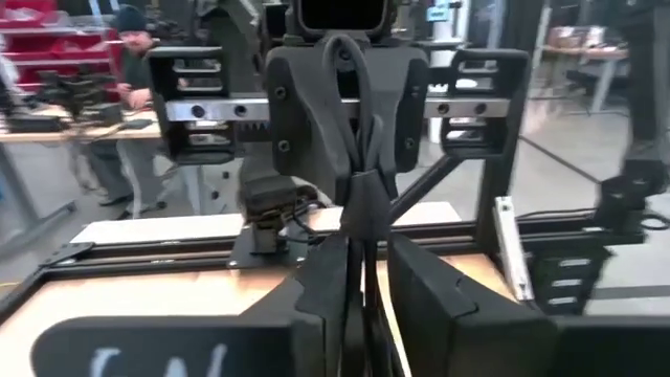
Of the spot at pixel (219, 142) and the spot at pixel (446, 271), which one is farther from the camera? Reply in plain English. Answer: Probably the spot at pixel (219, 142).
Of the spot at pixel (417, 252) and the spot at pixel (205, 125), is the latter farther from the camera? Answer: Yep.
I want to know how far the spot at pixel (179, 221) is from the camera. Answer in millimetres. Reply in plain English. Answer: About 693 millimetres.
